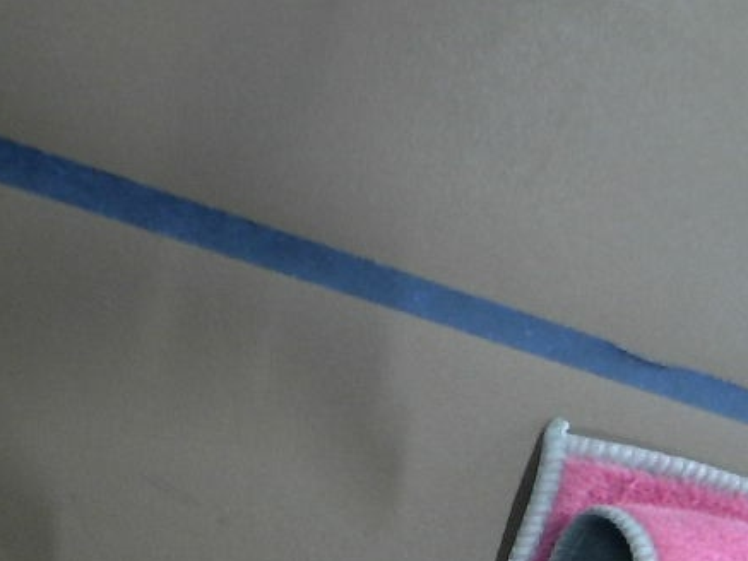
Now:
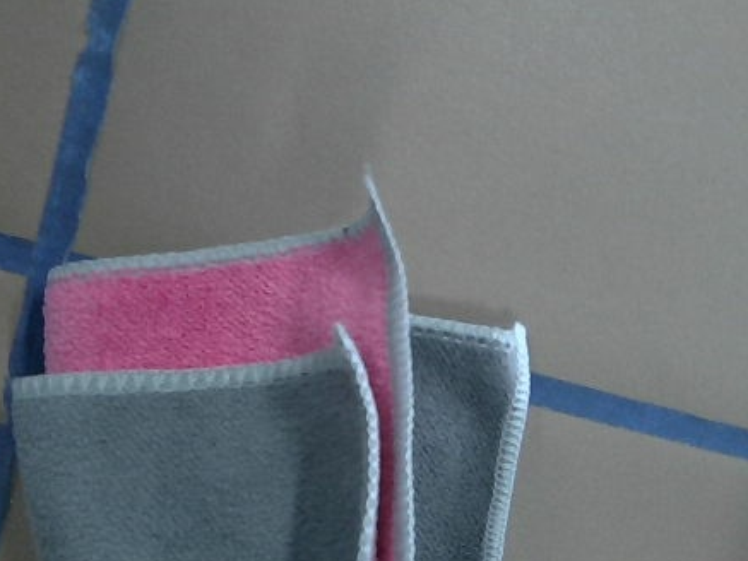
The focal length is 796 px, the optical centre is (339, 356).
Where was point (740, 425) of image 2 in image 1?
out of view
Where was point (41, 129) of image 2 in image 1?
out of view
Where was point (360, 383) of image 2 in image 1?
out of view
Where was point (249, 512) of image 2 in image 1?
out of view
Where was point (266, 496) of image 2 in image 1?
out of view
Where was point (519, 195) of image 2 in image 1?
out of view
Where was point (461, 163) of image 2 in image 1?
out of view
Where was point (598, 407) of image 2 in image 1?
out of view
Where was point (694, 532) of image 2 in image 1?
out of view
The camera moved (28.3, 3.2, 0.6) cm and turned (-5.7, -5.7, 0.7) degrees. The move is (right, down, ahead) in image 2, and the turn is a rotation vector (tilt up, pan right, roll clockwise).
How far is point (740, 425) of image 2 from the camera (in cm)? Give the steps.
Match in image 1: out of view, so can't triangulate
Depth ≈ 26.1 cm
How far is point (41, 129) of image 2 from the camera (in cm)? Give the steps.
Match in image 1: out of view, so can't triangulate
Depth ≈ 21.9 cm
